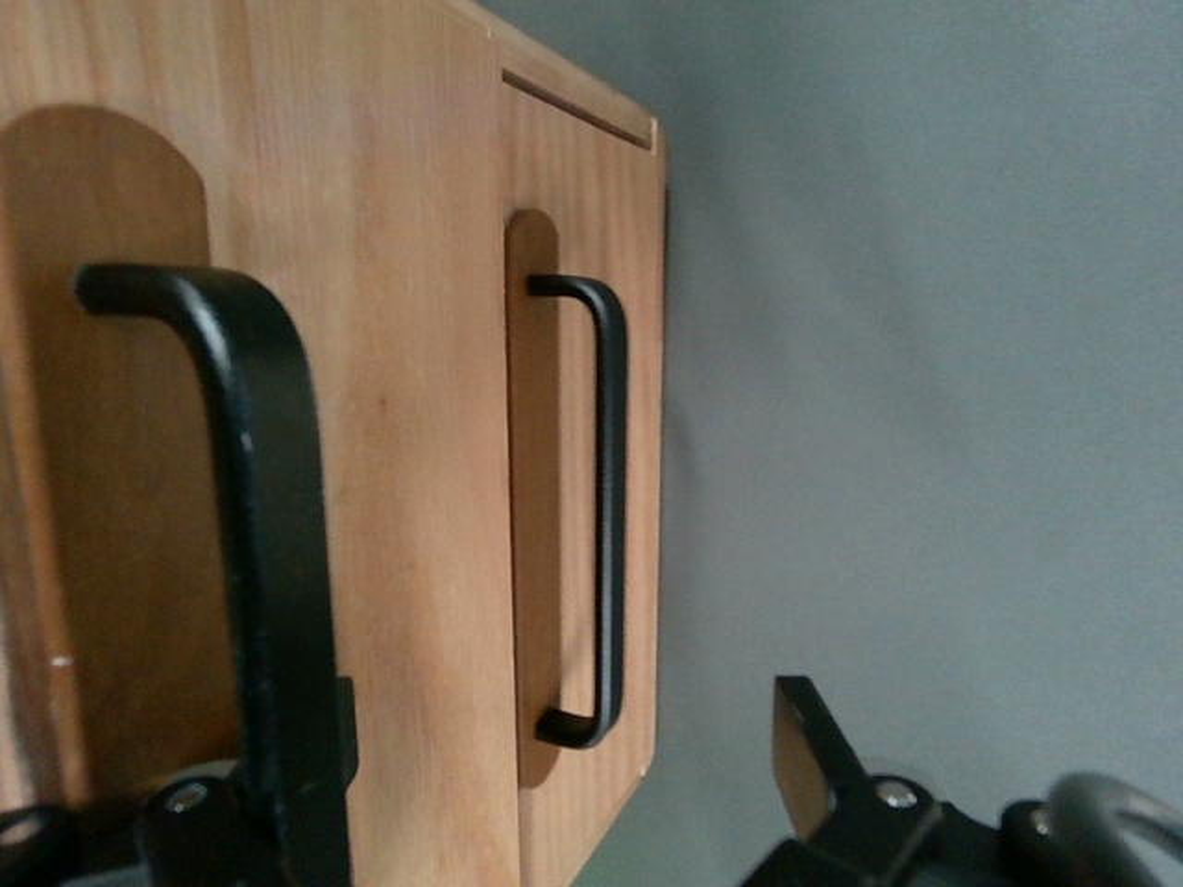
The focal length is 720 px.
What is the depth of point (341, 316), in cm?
15.3
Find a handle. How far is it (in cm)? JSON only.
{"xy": [235, 331], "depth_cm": 8.9}
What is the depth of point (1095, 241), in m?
0.272
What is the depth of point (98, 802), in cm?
11.3
